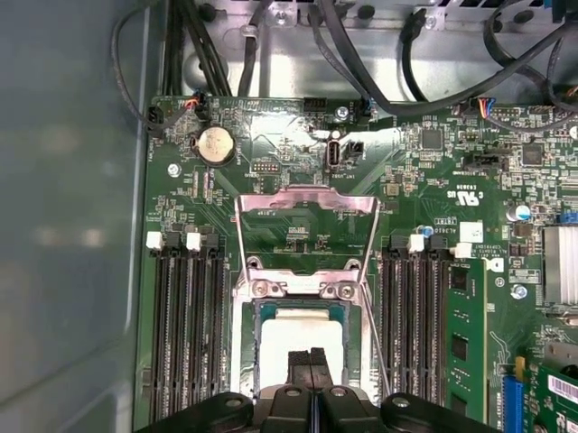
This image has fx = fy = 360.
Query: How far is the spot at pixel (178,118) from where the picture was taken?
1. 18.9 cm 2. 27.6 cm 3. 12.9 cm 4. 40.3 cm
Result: 1. 18.9 cm
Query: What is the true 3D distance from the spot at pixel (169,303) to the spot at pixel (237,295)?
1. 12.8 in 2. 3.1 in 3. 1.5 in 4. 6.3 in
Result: 3. 1.5 in
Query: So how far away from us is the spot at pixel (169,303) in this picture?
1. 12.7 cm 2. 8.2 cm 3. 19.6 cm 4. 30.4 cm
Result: 3. 19.6 cm
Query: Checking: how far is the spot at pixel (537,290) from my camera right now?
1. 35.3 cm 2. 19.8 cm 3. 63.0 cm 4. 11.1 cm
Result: 2. 19.8 cm
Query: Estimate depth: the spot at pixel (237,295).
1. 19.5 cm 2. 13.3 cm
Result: 1. 19.5 cm
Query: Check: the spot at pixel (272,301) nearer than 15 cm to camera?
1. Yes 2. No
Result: 2. No
